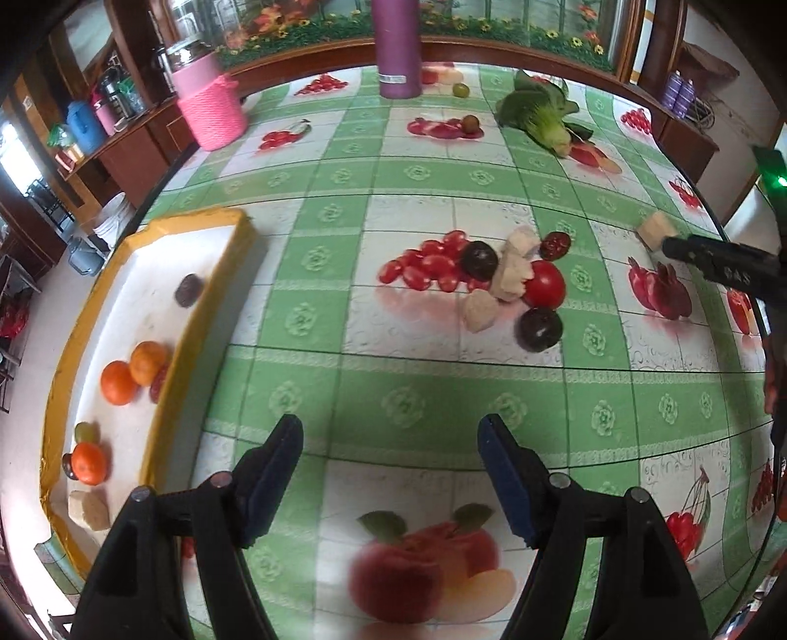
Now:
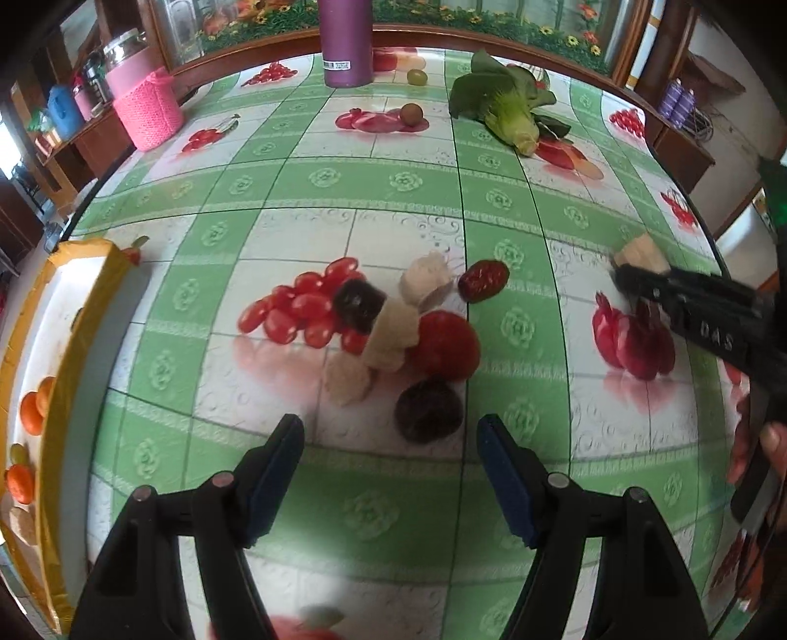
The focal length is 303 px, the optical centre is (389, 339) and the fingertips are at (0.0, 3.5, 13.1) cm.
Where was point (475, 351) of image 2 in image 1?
[564, 289]
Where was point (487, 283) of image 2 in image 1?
[560, 246]
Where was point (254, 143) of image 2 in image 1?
[338, 143]
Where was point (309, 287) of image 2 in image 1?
[433, 250]
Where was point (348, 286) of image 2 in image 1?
[472, 246]
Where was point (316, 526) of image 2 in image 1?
[471, 427]
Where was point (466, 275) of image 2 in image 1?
[546, 241]
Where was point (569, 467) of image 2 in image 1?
[630, 375]
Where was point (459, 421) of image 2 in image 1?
[560, 336]
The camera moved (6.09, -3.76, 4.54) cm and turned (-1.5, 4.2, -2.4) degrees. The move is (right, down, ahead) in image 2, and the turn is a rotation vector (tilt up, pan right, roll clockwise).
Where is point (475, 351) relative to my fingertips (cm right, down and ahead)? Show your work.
In image 1: (564, 289)
Lens distortion: too large to triangulate
Estimated depth ≈ 12.5 cm
Right of the camera ≈ 3.7 cm
Down from the camera ≈ 0.5 cm
Offset = (right, down, depth) - fingertips = (3.7, 0.5, 12.5) - (0.0, 3.5, 13.1) = (3.7, -3.0, -0.6) cm
Between the fingers? no
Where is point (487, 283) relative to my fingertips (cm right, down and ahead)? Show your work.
In image 1: (560, 246)
Lens distortion: too large to triangulate
Estimated depth ≈ 14.5 cm
Right of the camera ≈ 4.9 cm
Down from the camera ≈ -2.8 cm
Offset = (right, down, depth) - fingertips = (4.9, -2.8, 14.5) - (0.0, 3.5, 13.1) = (4.9, -6.3, 1.4) cm
Between the fingers? no
